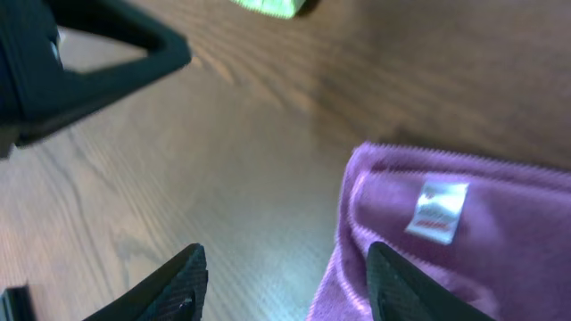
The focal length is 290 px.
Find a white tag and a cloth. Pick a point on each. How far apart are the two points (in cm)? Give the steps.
White tag: pixel (433, 224), depth: about 15.4 cm
Cloth: pixel (502, 267), depth: about 15.1 cm
Offset across the image: about 4.2 cm
Depth offset = 15.4 - 15.1 = 0.3 cm
Distance = sqrt(offset across the image^2 + depth offset^2) = sqrt(4.2^2 + 0.3^2) = 4.2 cm
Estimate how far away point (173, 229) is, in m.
0.282
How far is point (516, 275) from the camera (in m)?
0.148
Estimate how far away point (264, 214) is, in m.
0.234
